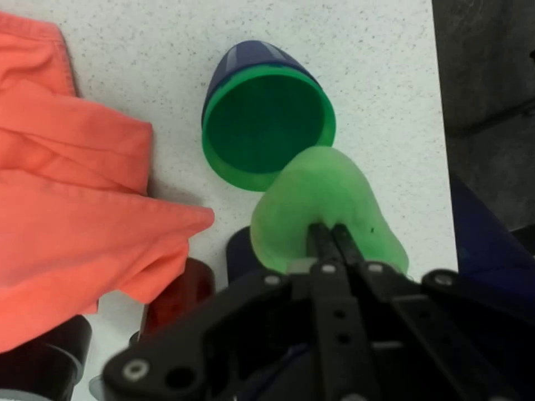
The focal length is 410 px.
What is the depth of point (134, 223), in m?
0.304
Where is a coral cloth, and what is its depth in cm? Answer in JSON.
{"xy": [30, 223], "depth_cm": 26.7}
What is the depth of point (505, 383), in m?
0.074
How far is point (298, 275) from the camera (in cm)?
13.3
